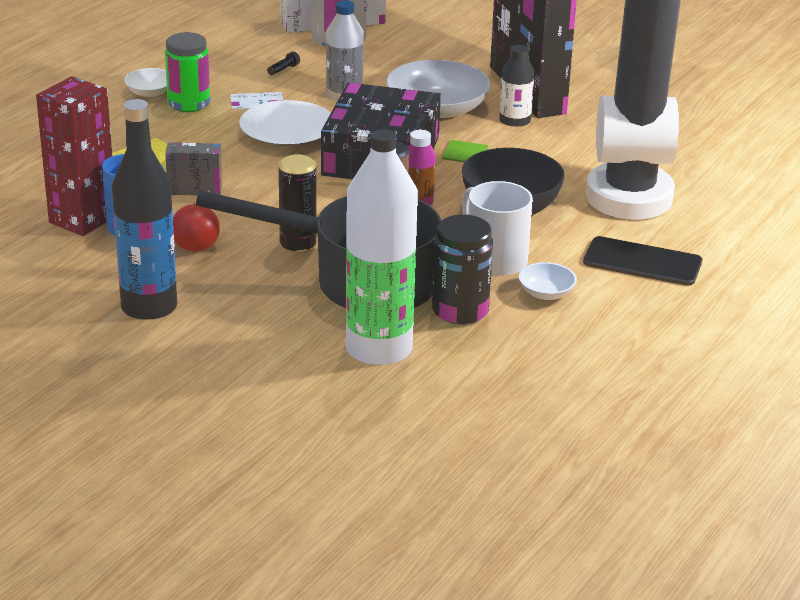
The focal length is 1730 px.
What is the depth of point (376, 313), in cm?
220.1
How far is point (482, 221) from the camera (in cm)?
229.6
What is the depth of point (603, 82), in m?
2.960
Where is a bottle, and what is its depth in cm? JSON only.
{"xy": [422, 164], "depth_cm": 254.7}
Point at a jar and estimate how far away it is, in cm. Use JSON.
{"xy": [187, 72], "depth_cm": 278.4}
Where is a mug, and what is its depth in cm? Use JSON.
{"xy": [503, 221], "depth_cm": 238.5}
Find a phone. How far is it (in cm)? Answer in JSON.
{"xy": [643, 260], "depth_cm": 246.0}
